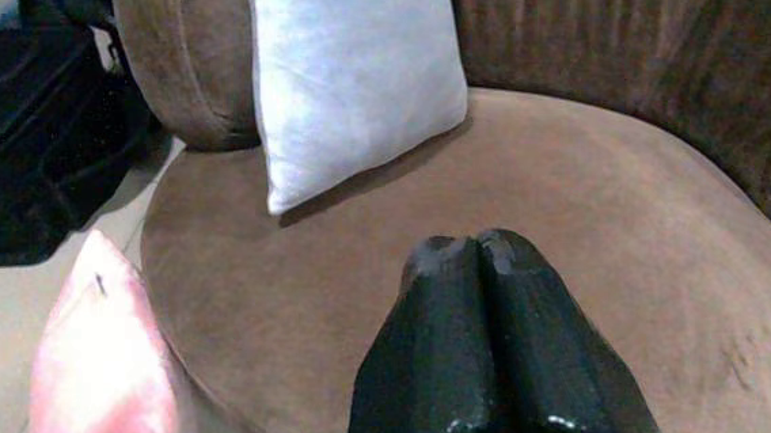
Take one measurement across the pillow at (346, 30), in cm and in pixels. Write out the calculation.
True size ≈ 19.1 cm
Endpoints: (254, 47), (451, 12)
Size in the image = √((451 - 254)² + (47 - 12)²) = 200 px
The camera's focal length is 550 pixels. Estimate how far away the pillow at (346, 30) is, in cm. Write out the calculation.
Depth = focal length × true size / size in the image = 550 × 19.1 / 200 = 52.5 cm
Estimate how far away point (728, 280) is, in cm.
49.3
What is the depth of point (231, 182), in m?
0.58
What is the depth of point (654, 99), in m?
0.68
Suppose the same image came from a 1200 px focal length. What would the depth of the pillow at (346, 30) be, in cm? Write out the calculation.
Depth = focal length × true size / size in the image = 1200 × 19.1 / 200 = 114.6 cm
